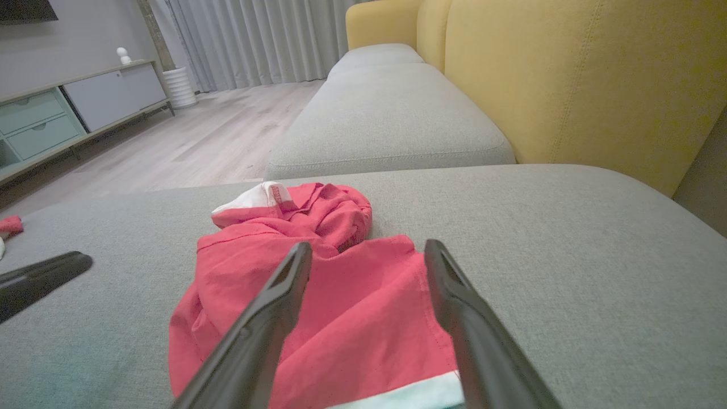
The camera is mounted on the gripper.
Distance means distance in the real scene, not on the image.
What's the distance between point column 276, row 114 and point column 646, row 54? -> 228.1 cm
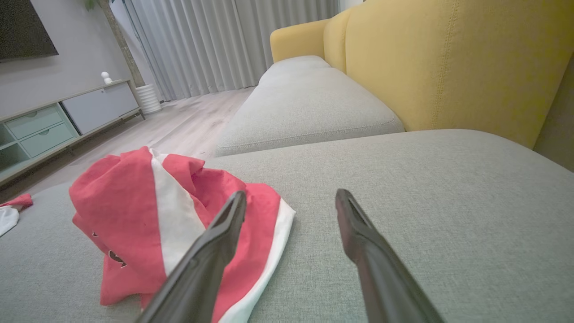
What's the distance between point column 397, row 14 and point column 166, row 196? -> 77.5 cm
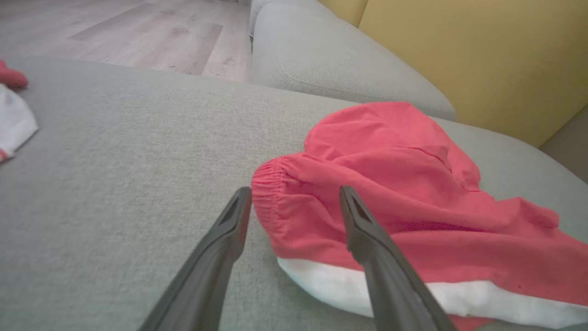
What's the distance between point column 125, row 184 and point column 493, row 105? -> 84.4 cm
